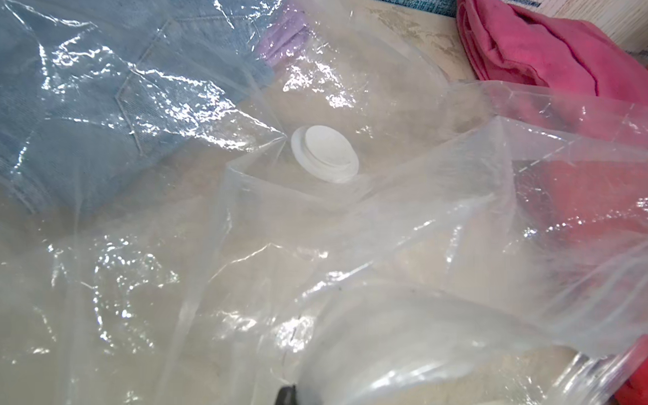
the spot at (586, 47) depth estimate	46.5 cm.
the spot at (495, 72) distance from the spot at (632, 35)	36.9 cm.
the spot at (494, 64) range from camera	43.8 cm.
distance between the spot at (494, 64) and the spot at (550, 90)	7.2 cm.
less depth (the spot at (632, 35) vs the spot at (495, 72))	The spot at (495, 72).
